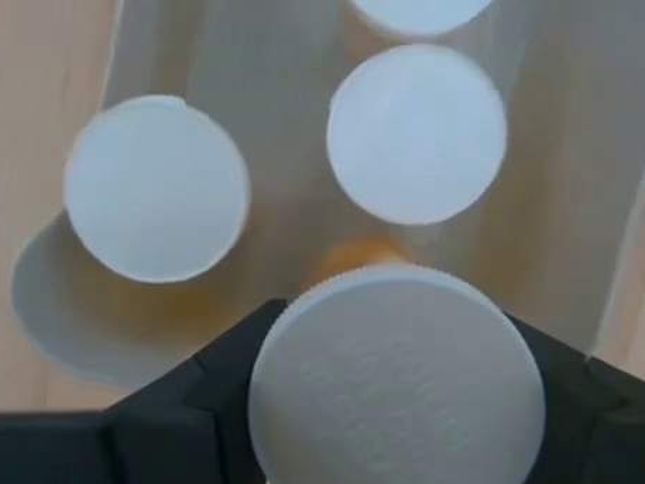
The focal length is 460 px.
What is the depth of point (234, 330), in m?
0.089
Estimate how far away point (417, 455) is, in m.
0.069
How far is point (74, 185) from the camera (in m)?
0.109
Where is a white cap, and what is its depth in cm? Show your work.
Location: (157, 181)
Endpoints: (89, 123), (222, 256)
Size in pixels = sqrt((222 - 89)^2 + (256 - 123)^2) = 188 px
Real size ≈ 4.5 cm
Distance from the camera = focal length * real size / size in pixels = 460 * 4.5 / 188 = 11.0 cm
